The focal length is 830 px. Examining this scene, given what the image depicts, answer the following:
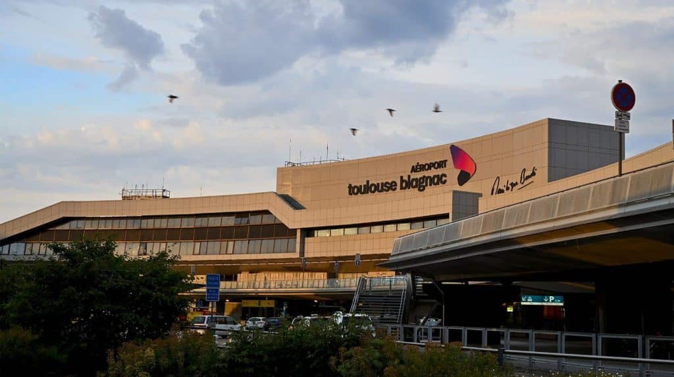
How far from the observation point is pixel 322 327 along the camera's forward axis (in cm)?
1936

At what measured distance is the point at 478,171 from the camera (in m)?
77.3

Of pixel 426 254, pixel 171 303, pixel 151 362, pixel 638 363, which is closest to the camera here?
pixel 638 363

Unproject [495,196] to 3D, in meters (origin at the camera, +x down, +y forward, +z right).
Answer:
(0.64, 67.31, 12.82)

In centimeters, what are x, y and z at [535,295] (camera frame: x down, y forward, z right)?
(904, 7031, 1672)

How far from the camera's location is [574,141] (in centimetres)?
7038

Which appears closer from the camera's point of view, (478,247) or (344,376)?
(344,376)

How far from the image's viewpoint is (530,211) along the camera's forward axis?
89.0ft

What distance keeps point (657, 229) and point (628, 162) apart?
30.8 metres

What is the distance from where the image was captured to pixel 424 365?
15.7 meters

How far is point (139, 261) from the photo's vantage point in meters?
25.6

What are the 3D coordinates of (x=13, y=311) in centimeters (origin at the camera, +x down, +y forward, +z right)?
(365, 2475, -960)

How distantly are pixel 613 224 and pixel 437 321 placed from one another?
3139cm

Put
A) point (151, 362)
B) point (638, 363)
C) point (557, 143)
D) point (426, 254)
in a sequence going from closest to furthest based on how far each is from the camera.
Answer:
point (638, 363)
point (151, 362)
point (426, 254)
point (557, 143)

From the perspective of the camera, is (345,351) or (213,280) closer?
(345,351)

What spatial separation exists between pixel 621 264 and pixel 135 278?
17782 mm

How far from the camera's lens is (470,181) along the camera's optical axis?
77.8 metres

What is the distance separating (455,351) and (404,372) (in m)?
1.06

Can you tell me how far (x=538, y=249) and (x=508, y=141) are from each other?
153 ft

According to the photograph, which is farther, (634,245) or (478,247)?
(478,247)

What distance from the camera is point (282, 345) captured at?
19.7 metres

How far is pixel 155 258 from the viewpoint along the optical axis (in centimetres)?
2572

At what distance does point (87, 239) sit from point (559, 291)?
45.7 m
